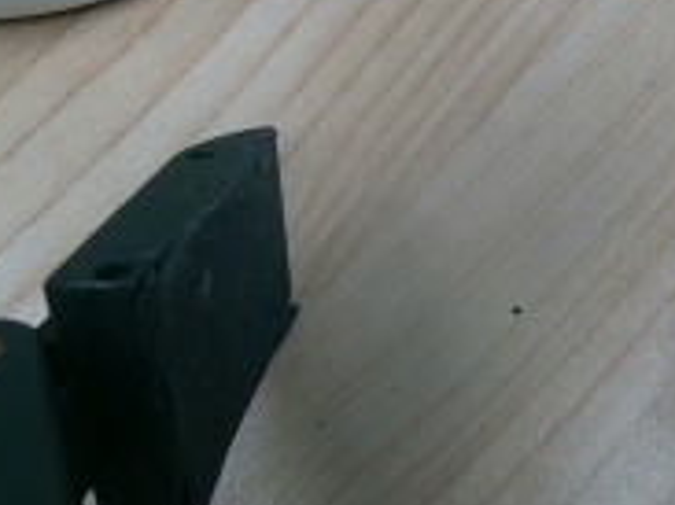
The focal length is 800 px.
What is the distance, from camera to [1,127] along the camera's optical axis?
12.6 centimetres

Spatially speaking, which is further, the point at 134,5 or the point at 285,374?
the point at 134,5

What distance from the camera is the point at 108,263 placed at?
7.1 cm

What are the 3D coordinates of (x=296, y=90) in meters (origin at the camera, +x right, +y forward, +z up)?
(-0.006, 0.121, 0.024)

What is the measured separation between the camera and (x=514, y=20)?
0.120 metres

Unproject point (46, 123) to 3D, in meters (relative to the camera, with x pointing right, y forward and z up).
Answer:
(-0.041, 0.125, 0.019)

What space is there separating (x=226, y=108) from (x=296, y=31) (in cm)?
1.7

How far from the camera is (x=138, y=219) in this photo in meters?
0.077

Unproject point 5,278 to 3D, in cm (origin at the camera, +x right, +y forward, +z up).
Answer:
(-4.3, 11.6, -0.3)

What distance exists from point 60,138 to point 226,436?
60 mm

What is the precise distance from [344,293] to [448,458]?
25 millimetres

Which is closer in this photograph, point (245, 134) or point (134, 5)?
point (245, 134)

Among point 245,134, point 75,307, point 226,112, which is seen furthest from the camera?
point 226,112

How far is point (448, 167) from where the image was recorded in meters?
0.112

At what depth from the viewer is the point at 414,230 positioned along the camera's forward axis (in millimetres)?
109

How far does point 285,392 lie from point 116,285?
0.131 feet

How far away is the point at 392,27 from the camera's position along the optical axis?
123 mm

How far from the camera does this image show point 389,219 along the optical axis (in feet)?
0.363

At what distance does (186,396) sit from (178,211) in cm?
1.7

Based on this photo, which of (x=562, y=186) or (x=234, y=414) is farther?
(x=562, y=186)

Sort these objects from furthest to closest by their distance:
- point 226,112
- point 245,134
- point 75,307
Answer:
point 226,112
point 245,134
point 75,307

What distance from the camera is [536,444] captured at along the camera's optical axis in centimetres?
9.6

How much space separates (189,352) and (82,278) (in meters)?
0.012
